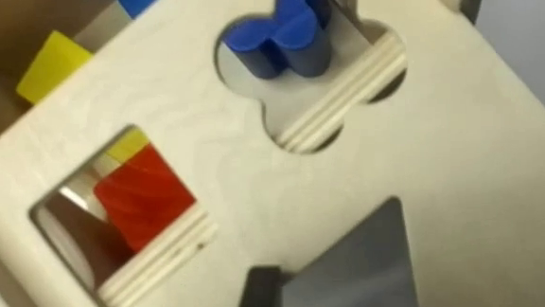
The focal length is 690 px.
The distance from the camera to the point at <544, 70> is 281 millimetres.
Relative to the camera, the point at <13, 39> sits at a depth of 262 millimetres.
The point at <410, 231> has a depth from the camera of 156 millimetres.
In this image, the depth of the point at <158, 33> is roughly 169 millimetres.
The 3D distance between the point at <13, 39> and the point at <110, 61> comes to 108 millimetres.
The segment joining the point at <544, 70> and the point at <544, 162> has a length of 142 millimetres.
